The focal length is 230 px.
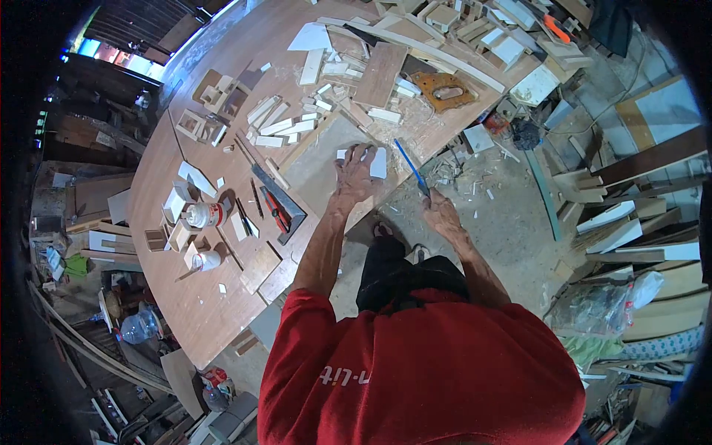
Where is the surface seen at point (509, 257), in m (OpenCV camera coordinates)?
(0.886, 0.173, 1.234)

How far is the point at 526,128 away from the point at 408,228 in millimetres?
1039

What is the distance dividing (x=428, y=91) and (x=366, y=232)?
0.958m

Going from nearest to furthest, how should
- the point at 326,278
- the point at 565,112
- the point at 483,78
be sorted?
the point at 326,278
the point at 483,78
the point at 565,112

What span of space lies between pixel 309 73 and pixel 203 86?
1.281 ft

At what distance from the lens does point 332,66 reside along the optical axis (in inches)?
22.34

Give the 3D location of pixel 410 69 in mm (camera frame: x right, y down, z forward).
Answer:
(118, -445, 511)

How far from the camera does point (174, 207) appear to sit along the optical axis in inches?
25.37

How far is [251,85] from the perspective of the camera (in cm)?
63.2

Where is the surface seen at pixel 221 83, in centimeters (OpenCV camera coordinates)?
(-50.7, -50.6, 53.8)

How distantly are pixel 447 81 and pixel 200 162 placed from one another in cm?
89.9

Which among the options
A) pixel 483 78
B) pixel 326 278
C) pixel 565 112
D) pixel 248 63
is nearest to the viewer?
pixel 326 278

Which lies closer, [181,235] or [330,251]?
[330,251]

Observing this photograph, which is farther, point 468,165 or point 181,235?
point 468,165

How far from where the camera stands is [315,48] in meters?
0.570

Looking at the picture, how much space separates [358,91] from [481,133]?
92.6 cm

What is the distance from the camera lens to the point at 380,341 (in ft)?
0.841

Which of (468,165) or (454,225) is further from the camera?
(468,165)

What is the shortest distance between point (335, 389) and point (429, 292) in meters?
0.278

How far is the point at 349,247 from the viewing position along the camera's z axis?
137.2 centimetres

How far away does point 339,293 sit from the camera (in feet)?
4.594

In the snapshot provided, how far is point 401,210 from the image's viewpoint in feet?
4.287

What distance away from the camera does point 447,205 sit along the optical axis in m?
0.463
